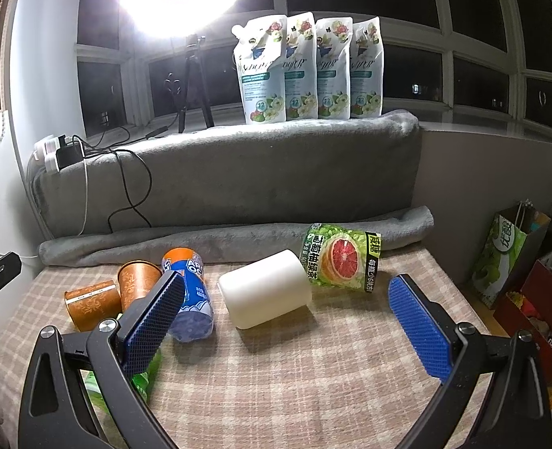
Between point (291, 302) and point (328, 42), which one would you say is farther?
point (328, 42)

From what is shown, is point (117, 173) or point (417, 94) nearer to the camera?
point (117, 173)

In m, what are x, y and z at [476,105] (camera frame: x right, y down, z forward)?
(1.176, -0.669, 0.957)

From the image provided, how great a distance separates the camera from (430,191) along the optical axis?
393mm

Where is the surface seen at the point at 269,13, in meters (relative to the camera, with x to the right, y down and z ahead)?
(-0.036, -0.896, 0.767)

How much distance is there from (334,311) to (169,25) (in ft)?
1.812

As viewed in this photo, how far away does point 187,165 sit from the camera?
360 mm

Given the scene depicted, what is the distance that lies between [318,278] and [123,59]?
1180 millimetres

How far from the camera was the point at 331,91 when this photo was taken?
417 millimetres

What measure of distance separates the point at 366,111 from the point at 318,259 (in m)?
0.333

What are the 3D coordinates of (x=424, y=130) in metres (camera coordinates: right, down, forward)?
(0.248, -0.153, 0.338)

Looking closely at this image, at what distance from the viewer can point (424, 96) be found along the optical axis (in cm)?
98.2

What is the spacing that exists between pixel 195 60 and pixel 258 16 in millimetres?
708

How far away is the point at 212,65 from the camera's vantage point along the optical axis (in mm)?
921

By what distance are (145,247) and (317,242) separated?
288mm

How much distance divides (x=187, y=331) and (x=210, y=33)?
110.2cm

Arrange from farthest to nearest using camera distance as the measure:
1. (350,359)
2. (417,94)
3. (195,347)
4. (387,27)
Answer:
1. (417,94)
2. (387,27)
3. (195,347)
4. (350,359)

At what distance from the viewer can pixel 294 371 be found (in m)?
0.225

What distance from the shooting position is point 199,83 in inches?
15.12

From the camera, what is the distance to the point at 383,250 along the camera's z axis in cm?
37.1

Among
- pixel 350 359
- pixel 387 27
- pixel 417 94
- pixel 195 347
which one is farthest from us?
pixel 417 94

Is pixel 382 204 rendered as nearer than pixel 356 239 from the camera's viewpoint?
No

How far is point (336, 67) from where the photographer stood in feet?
1.275
